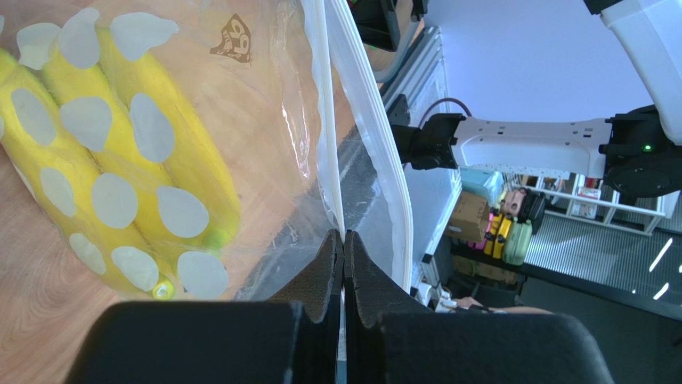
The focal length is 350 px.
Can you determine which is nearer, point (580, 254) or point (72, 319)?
point (72, 319)

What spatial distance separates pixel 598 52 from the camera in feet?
2.089

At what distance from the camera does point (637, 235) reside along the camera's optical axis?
363.2cm

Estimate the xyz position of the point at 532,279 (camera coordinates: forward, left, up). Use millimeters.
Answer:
(3961, -2147, -965)

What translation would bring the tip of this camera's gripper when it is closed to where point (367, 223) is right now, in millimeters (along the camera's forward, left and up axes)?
(504, -42, -34)

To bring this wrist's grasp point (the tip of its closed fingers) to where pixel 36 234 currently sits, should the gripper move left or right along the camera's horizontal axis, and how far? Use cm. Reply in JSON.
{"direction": "left", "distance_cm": 22.3}

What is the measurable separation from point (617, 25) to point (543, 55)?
443 mm

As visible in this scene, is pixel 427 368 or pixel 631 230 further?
pixel 631 230

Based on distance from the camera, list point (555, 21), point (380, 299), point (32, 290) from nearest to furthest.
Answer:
point (380, 299) → point (32, 290) → point (555, 21)

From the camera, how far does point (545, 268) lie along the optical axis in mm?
3871

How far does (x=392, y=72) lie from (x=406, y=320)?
0.645 m

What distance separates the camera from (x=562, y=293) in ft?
12.464

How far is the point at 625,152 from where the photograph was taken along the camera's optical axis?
39.4 cm

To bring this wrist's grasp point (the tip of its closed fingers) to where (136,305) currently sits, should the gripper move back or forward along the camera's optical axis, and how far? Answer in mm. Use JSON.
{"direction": "back", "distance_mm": 117}

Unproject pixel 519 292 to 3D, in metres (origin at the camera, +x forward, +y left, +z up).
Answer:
(3.980, -2.014, -1.123)

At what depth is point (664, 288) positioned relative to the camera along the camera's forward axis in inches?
135.23

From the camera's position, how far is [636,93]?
65.7 centimetres

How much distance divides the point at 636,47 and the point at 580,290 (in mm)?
4249

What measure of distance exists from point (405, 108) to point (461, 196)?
309.2 centimetres

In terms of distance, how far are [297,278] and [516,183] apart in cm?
439.2

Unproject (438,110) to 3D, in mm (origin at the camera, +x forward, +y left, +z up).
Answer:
(848, -228, 208)

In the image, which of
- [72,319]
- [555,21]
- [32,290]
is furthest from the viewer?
[555,21]

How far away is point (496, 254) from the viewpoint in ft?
13.211

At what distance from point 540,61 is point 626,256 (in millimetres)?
4000

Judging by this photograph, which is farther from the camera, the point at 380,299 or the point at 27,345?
the point at 27,345

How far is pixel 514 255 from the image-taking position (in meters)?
3.820

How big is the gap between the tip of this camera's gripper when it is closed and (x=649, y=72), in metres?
0.358
